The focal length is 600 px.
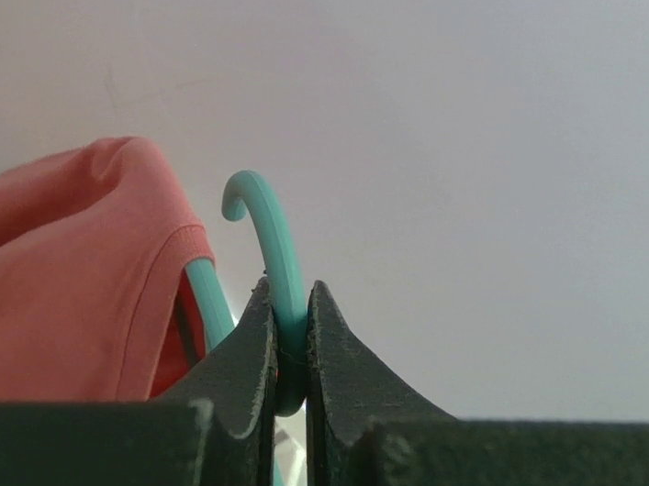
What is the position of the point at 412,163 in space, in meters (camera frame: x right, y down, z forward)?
(0.083, -0.076, 0.570)

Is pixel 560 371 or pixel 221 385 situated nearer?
pixel 221 385

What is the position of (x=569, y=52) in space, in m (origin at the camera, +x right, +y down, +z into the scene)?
(0.209, -0.163, 0.510)

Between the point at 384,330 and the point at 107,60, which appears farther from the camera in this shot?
the point at 384,330

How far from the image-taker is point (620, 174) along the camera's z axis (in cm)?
54.0

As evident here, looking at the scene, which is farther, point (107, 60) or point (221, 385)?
point (107, 60)

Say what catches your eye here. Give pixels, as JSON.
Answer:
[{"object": "hanger", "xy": [267, 219]}, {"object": "t-shirt", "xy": [20, 280]}]

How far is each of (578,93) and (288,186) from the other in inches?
11.01

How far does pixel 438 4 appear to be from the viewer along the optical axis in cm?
51.4

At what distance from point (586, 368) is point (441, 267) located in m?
0.180

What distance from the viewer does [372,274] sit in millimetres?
623

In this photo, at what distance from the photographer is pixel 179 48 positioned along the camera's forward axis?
1.855 ft

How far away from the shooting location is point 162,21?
0.559m

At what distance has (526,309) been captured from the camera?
1.988 ft

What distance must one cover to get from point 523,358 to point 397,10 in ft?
1.213

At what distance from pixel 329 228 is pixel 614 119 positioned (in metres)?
0.279

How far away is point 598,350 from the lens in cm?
60.7

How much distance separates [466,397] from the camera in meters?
0.657
